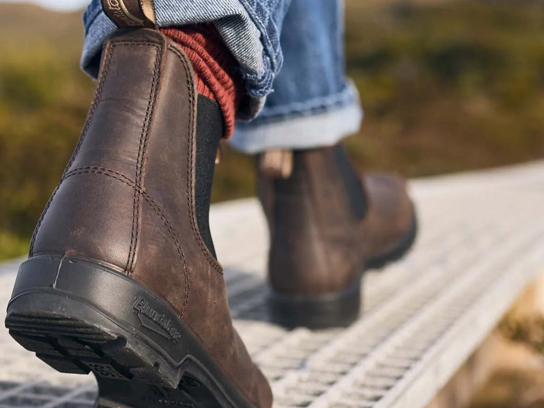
Tell me how far it is between the red knit sock at [211, 67] and the brown leather boot at [143, 257]. Answer in meters.
About 0.111 m.
Give the depth of the black elastic side panel at [207, 162] relative to the camera. Answer in meters.
About 0.695 m.
Estimate, in the real 3D scene, the distance from the black elastic side panel at [207, 162] to the cuffed jean hem at [203, 7]. Answer in meters.
About 0.093 m.
